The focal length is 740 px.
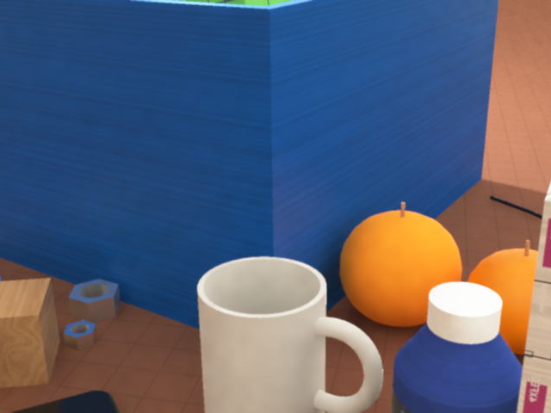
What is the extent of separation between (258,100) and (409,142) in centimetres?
21.5

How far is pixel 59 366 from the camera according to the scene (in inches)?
18.60

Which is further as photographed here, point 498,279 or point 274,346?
point 498,279

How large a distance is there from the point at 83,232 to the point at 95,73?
0.416 ft

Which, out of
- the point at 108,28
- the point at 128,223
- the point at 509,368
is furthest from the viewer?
the point at 128,223

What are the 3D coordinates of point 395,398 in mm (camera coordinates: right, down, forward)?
(53, 86, 329)

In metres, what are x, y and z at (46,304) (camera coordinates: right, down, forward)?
(-0.144, 0.061, 0.461)

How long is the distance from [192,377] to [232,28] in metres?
0.213

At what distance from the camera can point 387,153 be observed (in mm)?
569

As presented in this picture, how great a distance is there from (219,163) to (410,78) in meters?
0.200

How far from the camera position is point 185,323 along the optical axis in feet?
1.701

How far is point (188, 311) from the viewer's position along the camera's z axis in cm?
51.2

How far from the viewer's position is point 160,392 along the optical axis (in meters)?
0.445

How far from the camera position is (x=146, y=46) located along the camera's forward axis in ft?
1.495

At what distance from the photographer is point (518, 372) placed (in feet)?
1.042

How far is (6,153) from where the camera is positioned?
1.875ft

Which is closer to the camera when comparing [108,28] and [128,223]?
[108,28]

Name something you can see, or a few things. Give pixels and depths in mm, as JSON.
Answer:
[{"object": "nut", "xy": [80, 335], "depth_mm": 488}, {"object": "bottle", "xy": [457, 357], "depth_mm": 308}, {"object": "cube", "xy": [8, 334], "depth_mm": 439}]
